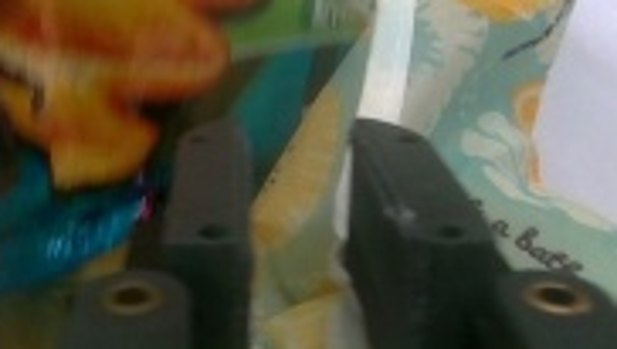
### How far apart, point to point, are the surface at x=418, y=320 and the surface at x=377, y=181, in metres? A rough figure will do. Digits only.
0.02

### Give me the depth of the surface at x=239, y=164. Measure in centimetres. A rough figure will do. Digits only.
9

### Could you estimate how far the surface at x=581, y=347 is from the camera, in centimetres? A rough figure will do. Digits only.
7

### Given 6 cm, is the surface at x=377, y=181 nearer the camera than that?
No.

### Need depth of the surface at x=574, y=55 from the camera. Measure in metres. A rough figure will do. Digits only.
0.27

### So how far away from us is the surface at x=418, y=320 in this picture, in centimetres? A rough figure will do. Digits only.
8

